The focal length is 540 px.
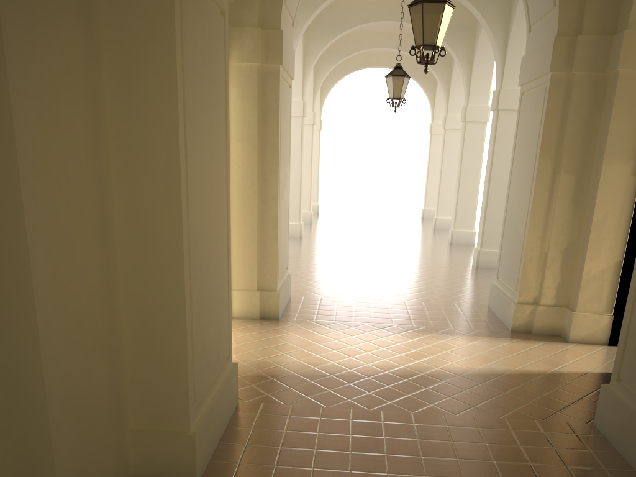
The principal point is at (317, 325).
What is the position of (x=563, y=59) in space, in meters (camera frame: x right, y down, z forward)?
(3.20, -3.46, 7.09)

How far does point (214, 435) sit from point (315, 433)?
36.2 inches

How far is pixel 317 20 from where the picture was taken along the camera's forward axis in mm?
15311

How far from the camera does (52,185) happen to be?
2.82 meters

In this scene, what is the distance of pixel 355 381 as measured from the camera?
20.1 feet

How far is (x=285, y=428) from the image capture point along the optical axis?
498 centimetres

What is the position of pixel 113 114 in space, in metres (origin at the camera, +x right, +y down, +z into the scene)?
(-1.27, -1.31, 3.39)

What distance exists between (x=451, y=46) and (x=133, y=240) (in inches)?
574

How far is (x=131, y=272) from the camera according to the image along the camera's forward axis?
12.1 feet

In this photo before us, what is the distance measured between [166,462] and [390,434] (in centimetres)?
201

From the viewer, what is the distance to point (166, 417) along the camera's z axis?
3.98 m

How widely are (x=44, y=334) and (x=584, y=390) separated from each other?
5.51 metres

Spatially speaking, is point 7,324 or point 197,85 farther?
point 197,85

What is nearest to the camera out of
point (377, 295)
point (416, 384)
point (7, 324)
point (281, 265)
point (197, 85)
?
point (7, 324)

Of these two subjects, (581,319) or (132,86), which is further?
(581,319)

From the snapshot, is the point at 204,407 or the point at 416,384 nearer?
the point at 204,407

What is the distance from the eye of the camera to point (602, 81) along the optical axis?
23.2ft

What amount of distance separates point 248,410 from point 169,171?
2.60 meters

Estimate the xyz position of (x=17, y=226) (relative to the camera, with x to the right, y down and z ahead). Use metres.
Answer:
(-1.45, -0.47, 2.61)

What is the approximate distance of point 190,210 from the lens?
3.72 metres

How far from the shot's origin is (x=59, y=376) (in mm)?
2988

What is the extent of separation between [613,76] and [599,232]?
6.42 feet

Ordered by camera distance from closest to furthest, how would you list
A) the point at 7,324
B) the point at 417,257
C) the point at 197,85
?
the point at 7,324 < the point at 197,85 < the point at 417,257
